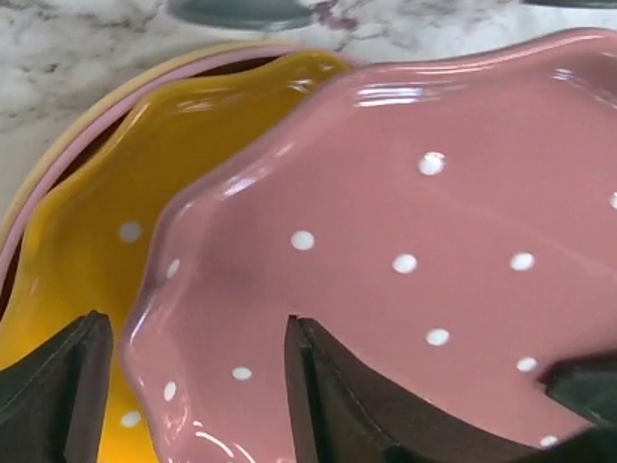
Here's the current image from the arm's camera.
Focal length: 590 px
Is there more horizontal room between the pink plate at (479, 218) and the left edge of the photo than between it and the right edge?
yes
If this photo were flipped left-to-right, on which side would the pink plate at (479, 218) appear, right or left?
left
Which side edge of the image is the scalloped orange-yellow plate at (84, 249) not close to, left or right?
right
